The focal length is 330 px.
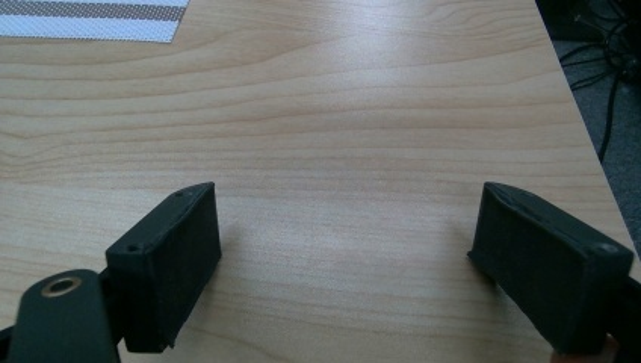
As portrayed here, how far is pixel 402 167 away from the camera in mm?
119

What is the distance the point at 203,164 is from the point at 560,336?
0.112m

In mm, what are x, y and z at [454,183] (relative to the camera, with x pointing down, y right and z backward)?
(1, 48, -116)

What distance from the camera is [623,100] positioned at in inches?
48.32

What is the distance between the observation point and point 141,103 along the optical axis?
13.4cm

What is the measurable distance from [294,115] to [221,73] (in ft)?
0.130

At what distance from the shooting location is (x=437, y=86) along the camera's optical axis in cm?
13.7

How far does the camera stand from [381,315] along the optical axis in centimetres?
9.6

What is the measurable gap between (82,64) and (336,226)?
0.134 m

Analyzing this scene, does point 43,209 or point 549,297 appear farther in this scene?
point 43,209

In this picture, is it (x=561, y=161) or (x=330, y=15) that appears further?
(x=330, y=15)

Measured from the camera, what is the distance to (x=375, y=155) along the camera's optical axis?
122mm

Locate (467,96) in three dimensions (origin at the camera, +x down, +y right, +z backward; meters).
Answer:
(-0.035, 0.061, -0.135)

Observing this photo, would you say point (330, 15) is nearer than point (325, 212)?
No

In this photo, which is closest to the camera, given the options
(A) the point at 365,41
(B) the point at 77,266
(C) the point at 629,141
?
(B) the point at 77,266

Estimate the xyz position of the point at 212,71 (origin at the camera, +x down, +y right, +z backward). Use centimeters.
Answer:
(-4.7, -4.6, -14.2)

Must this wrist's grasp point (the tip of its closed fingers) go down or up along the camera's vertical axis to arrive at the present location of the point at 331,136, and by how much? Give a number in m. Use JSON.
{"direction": "up", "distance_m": 0.023}

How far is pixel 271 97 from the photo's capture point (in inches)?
5.30

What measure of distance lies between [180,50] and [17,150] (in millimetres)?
74

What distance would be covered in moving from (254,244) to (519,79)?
128 millimetres

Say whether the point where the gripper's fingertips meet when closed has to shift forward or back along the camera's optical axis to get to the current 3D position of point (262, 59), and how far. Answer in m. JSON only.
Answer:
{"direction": "forward", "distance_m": 0.032}

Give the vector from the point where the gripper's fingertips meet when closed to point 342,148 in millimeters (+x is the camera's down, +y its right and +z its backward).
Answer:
(-19, 0, -11)

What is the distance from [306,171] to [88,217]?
0.076 meters

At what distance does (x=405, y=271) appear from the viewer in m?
0.102

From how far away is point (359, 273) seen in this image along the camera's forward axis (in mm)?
102

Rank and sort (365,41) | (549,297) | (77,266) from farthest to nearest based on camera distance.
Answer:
(365,41), (77,266), (549,297)

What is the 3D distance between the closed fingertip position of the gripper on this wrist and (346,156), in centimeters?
1.8
